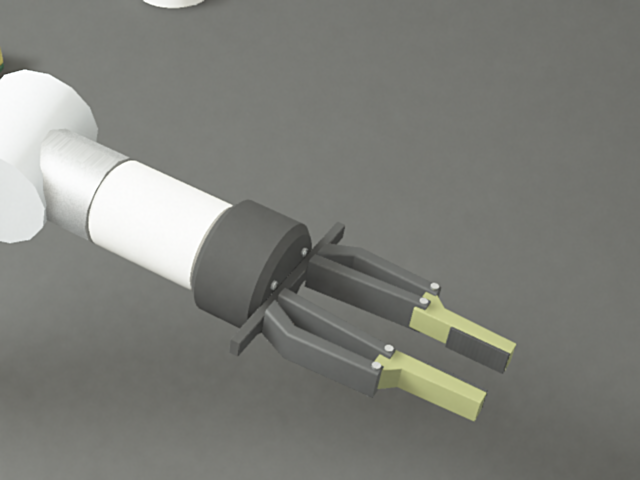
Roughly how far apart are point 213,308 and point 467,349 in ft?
0.460

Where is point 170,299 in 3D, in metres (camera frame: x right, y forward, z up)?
(-0.117, 0.946, -0.046)

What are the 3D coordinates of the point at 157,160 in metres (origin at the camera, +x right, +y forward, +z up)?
(-0.143, 1.068, 0.070)

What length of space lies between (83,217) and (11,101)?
8.6cm

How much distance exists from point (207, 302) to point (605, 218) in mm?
475

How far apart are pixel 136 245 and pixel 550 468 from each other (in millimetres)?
344

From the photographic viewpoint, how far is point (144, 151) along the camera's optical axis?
1.076 m

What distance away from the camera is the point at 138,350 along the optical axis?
2.978 ft

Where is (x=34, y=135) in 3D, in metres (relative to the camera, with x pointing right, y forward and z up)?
(-0.164, 0.698, 0.060)

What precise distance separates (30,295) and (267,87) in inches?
12.90

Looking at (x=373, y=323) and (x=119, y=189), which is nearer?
(x=119, y=189)

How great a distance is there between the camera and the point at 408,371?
0.627 meters

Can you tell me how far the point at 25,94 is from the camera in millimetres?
716

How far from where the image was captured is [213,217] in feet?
2.194

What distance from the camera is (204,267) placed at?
25.77 inches

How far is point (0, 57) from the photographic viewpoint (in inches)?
45.22

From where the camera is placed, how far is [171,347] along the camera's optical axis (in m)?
0.911

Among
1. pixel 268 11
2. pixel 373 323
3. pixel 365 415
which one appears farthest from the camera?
pixel 268 11

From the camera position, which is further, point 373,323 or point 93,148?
point 373,323

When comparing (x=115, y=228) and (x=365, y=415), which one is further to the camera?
(x=365, y=415)

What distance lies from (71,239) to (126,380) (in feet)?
0.526

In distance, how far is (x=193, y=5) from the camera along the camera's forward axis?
124.7 cm

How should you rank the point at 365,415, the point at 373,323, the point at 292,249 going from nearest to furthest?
the point at 292,249
the point at 365,415
the point at 373,323
